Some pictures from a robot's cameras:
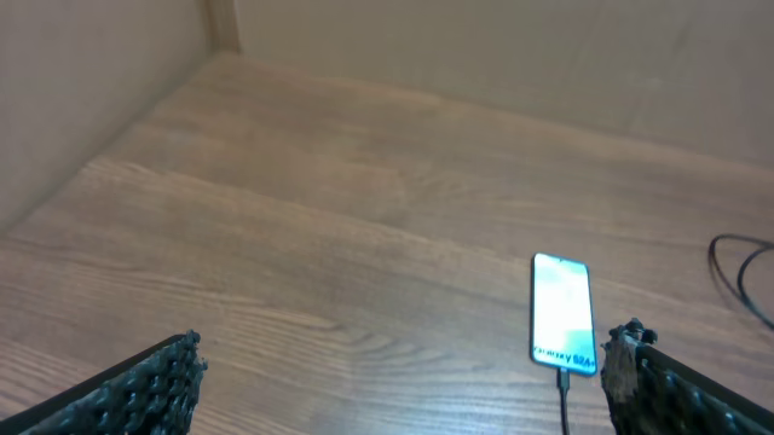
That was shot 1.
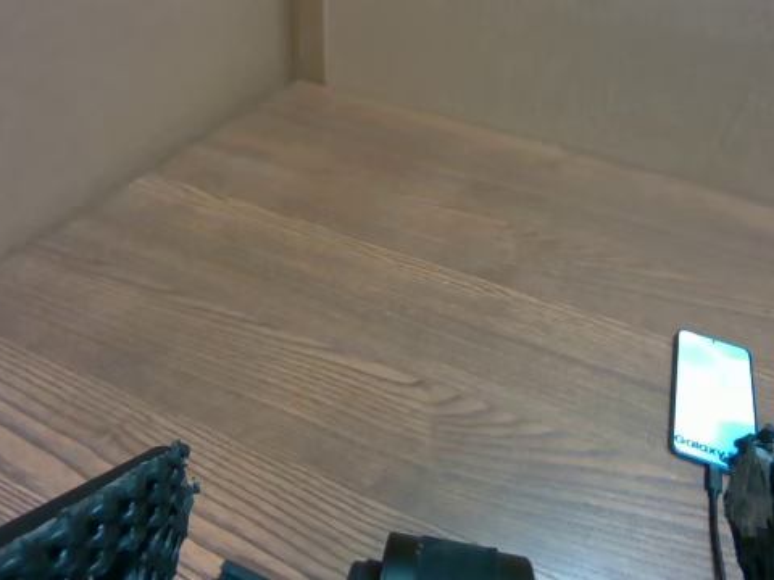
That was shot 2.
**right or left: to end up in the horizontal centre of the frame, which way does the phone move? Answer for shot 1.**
Left

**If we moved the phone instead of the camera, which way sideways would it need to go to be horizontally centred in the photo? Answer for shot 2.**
Left

